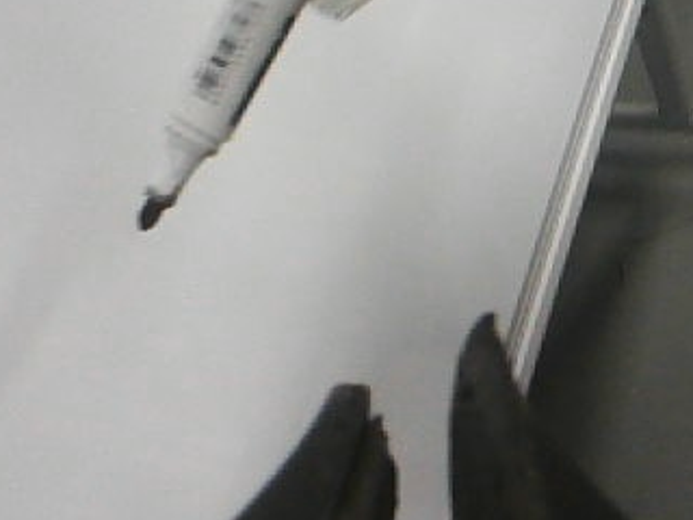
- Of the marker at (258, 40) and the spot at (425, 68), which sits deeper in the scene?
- The spot at (425, 68) is further away.
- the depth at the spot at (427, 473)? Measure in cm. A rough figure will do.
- 41 centimetres.
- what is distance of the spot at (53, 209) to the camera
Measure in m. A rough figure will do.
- Depth: 0.36 metres.
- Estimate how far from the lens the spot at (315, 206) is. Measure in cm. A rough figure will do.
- Somewhere near 40 centimetres.
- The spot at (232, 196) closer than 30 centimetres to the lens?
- no
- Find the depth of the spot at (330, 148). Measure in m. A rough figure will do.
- Maybe 0.41 metres.
